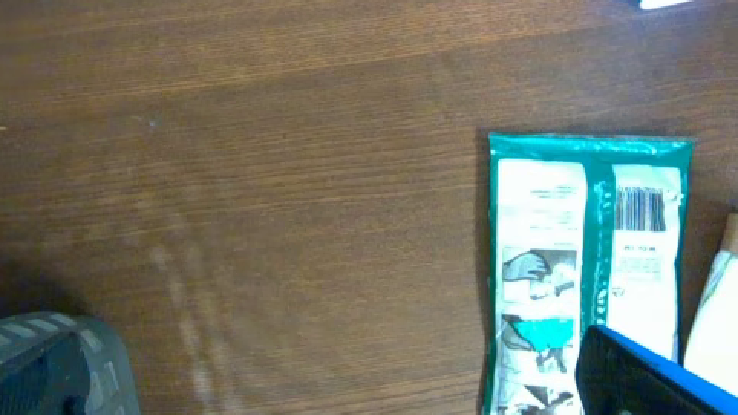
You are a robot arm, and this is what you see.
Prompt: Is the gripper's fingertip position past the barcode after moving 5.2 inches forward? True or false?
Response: false

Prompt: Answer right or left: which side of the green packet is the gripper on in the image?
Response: left

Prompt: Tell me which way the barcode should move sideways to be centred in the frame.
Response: left

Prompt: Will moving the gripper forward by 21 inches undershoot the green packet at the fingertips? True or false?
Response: false

